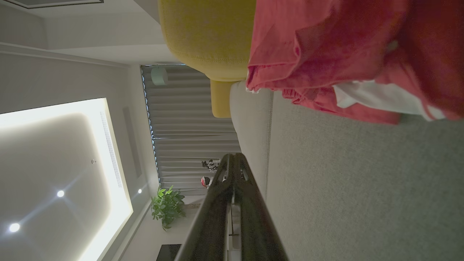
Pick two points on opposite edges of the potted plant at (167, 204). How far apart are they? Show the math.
Real size ≈ 70.8 cm
Endpoints: (154, 219), (180, 192)
Size in pixels = √((180 - 154)² + (219 - 192)²) = 37 px
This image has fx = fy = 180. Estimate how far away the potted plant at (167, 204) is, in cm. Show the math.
Distance = focal length × real size / size in pixels = 180 × 70.8 / 37 = 344.4 cm
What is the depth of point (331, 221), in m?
0.191
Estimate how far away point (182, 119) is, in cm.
385.1
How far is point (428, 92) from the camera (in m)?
0.081
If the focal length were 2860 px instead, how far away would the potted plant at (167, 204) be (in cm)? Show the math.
Distance = focal length × real size / size in pixels = 2860 × 70.8 / 37 = 5472.6 cm
